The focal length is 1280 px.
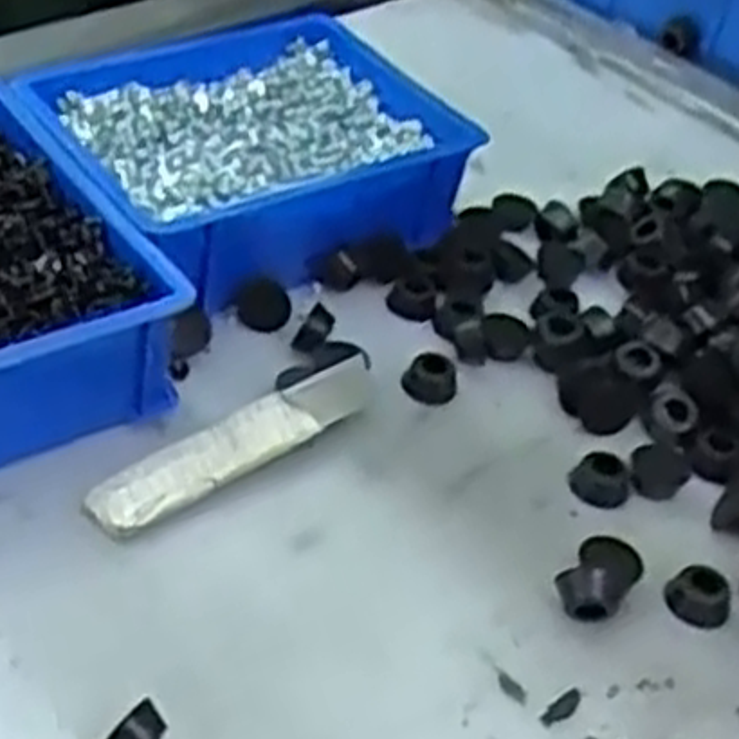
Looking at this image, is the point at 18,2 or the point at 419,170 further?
the point at 18,2

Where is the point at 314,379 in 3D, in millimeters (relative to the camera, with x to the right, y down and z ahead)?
(-24, 4, 557)

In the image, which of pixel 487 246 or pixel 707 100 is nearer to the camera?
pixel 487 246

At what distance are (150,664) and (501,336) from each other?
24.5cm

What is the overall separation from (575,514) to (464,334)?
0.322 feet

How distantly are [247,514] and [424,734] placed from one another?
11.3 cm

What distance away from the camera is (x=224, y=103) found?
66.8 centimetres

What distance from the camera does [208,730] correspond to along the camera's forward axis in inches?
17.02

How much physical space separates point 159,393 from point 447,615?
0.504 ft

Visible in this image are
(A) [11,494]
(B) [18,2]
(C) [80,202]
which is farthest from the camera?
(B) [18,2]

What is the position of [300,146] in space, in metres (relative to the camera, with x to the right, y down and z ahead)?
(-0.036, -0.114, 0.655)

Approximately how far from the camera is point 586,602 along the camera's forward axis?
1.578 ft

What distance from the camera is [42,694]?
0.43 meters

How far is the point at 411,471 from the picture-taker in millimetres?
541

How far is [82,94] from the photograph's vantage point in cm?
63.2

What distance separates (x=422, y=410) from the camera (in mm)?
569

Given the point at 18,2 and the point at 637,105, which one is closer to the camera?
the point at 637,105

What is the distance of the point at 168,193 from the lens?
583 millimetres

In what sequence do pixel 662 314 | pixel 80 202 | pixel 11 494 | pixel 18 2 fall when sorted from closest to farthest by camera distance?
pixel 11 494 < pixel 80 202 < pixel 662 314 < pixel 18 2

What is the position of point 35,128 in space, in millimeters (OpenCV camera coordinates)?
(-157, -114, 592)

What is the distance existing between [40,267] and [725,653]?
30.7cm

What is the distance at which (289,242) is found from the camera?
599mm

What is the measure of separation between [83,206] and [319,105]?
0.589 ft
